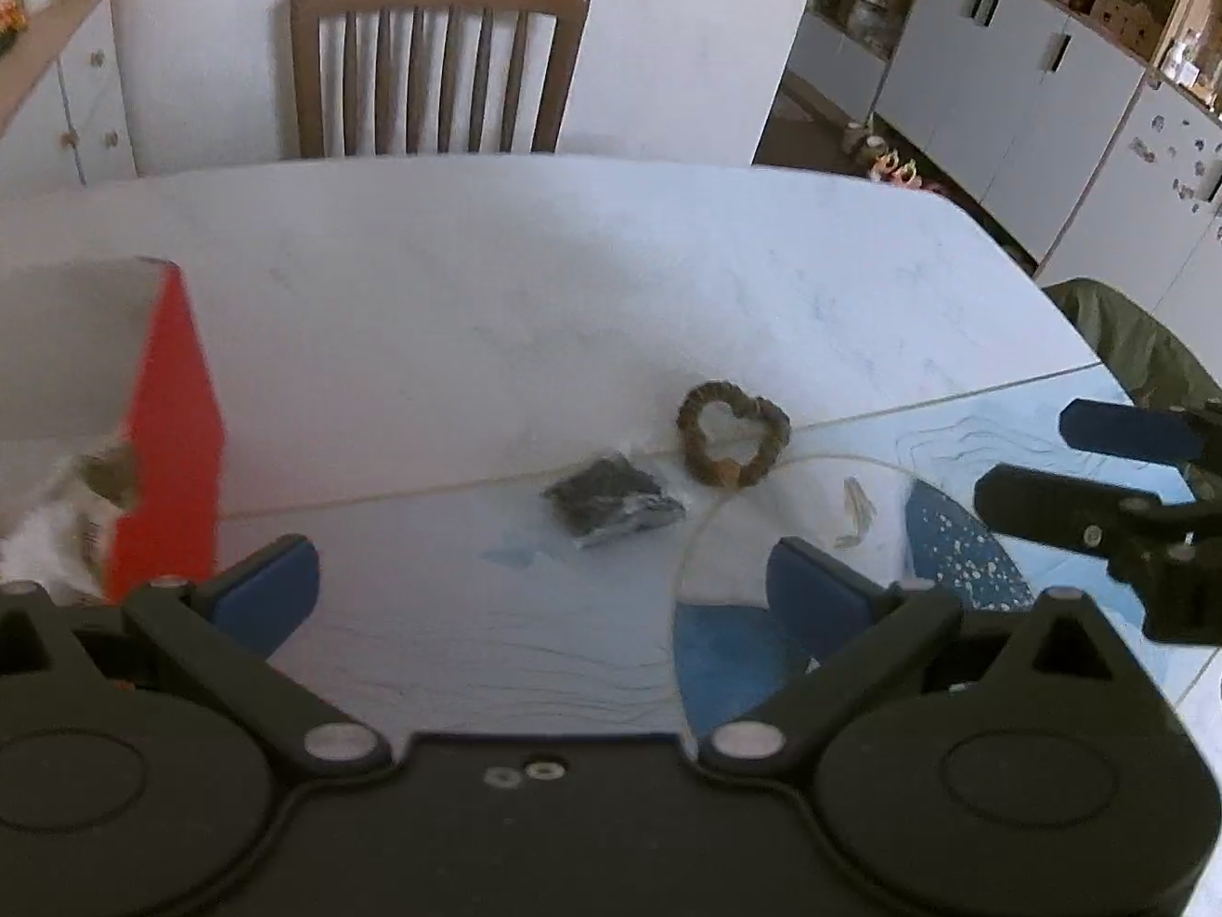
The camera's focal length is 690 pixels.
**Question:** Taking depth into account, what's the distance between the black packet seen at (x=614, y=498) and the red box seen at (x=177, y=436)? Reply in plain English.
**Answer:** Roughly 18.3 cm.

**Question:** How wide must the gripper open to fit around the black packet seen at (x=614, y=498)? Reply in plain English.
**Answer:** I'd say 4.8 cm.

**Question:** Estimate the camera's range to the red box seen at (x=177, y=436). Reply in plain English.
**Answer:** That's 23.0 cm.

